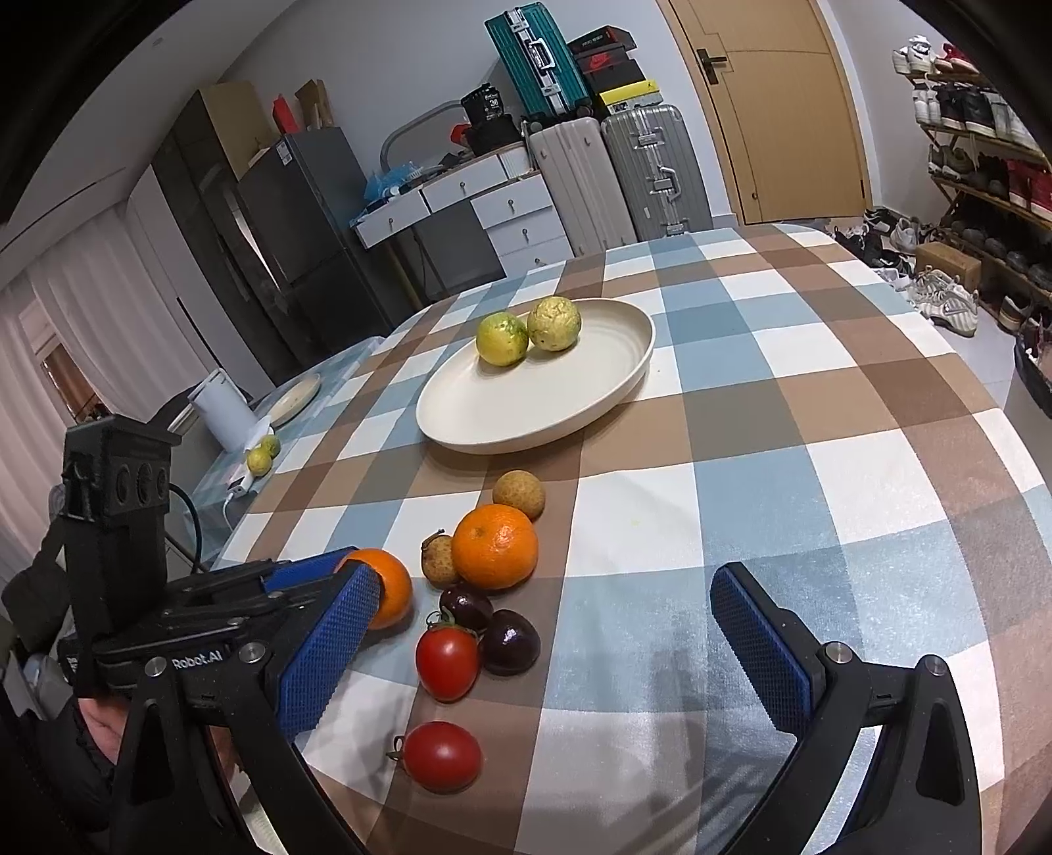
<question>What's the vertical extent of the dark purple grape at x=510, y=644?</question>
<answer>2.1 cm</answer>
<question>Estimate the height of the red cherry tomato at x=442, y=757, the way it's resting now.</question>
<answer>2.8 cm</answer>
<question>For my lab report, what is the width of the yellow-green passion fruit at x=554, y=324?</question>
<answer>4.5 cm</answer>
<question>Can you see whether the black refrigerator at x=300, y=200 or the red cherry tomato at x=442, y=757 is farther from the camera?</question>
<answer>the black refrigerator</answer>
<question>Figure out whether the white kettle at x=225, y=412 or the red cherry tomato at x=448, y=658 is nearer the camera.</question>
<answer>the red cherry tomato</answer>
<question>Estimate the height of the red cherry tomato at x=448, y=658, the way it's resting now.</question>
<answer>2.9 cm</answer>
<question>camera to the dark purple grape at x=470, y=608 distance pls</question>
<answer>17.7 cm</answer>
